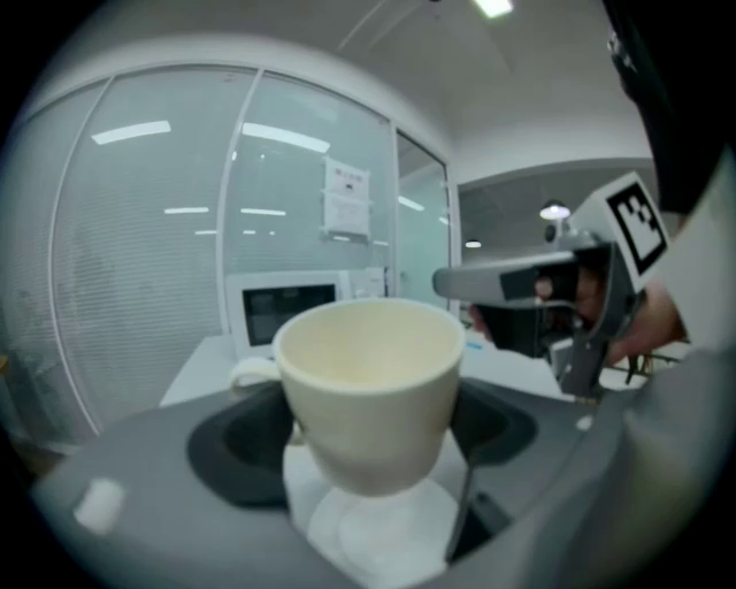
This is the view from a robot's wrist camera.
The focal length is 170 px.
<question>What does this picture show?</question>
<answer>A gripper holds a cream-coloured cup above a white saucer, with a microwave, glass partition walls and a hand holding another device in the background.</answer>
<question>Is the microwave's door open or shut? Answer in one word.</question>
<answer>Shut</answer>
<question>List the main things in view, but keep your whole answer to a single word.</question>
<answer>Kitchenware</answer>
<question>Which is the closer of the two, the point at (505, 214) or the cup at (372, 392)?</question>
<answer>cup at (372, 392)</answer>
